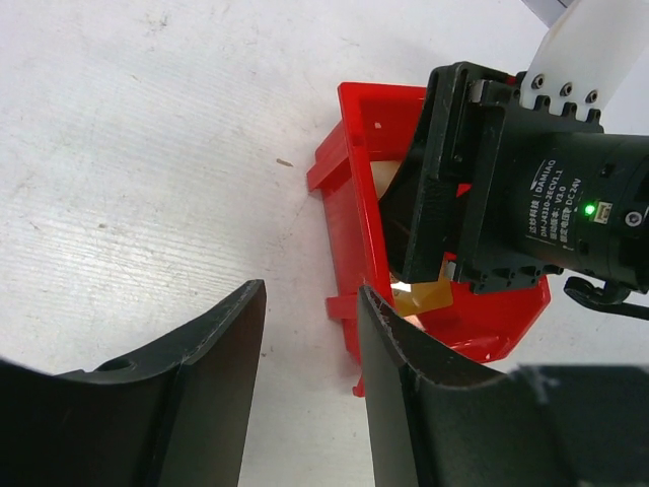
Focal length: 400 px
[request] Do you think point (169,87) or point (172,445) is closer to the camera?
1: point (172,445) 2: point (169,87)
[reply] 1
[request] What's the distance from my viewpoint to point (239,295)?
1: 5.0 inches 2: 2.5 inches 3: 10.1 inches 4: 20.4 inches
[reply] 1
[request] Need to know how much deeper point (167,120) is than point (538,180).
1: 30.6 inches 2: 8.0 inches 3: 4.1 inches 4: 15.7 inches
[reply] 3
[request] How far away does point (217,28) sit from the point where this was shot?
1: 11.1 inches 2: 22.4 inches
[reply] 1
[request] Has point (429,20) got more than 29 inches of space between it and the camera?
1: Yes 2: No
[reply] 2
